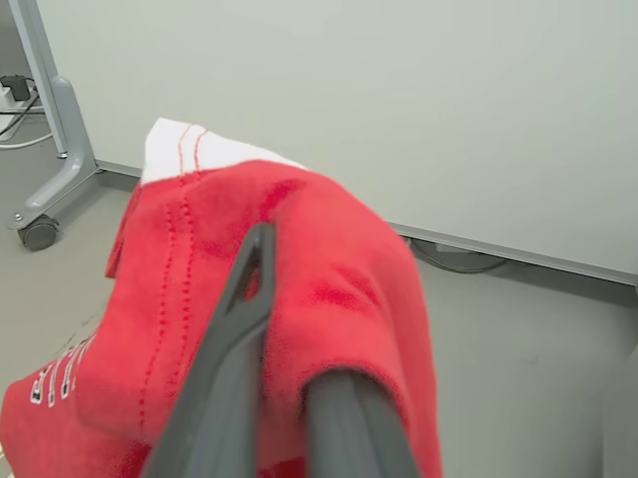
Does the red cloth @ (199, 257) fall at a range of less than 0.051m from the camera? Reply YES or NO. NO
What's the distance to point (585, 331) from the camera position in m? Answer in a sentence. The camera is 0.74m from point (585, 331).
At what distance from the camera does point (553, 181) appear in m? Tell me briefly. Approximately 0.66m.
Need depth of point (271, 44) from the camera. Use m. Tell me briefly. Roughly 0.65m.
What's the camera's distance to point (74, 293) in m? Tell me briefly. About 0.76m.
Is the camera closer to point (299, 373) than to point (463, 256)? Reply YES or NO. YES
At what distance from the camera does point (511, 251) appear in m? Tell me briefly. 0.75m, roughly.
how far point (271, 44) from the red cloth @ (199, 257)
Use m. Answer in a sentence. It's about 0.62m.
